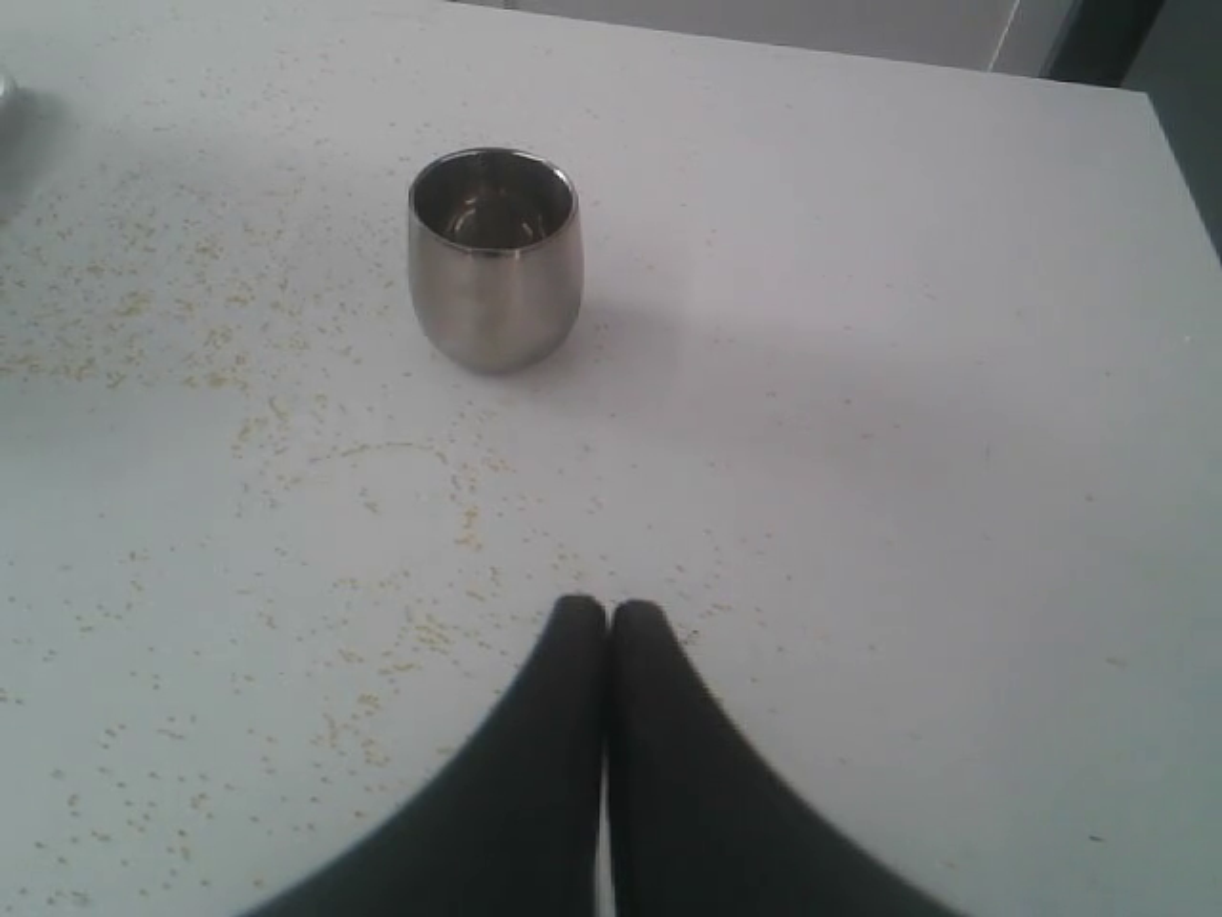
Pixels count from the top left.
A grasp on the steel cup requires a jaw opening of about 7.0 centimeters.
